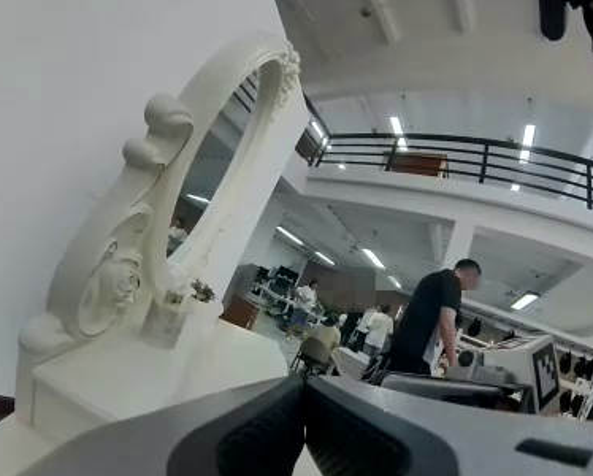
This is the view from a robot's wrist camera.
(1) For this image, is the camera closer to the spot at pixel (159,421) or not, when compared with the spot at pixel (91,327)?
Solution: yes
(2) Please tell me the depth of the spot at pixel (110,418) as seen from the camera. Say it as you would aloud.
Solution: six inches
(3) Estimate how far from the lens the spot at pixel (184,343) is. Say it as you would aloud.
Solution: sixteen inches
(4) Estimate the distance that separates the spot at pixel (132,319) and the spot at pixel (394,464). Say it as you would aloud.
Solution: seventeen inches
